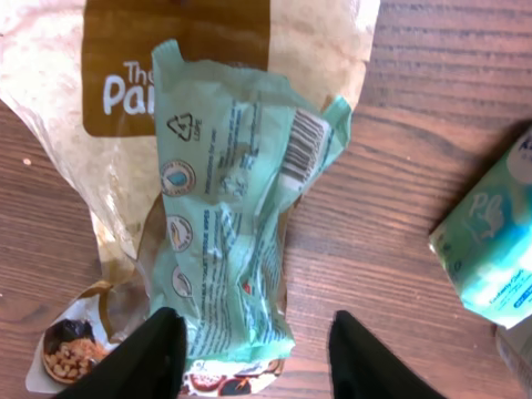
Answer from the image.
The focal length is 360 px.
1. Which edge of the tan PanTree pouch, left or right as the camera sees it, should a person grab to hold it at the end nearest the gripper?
right
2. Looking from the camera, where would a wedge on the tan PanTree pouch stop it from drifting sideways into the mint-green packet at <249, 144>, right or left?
right
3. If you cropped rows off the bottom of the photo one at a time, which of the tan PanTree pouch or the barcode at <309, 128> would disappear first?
the barcode
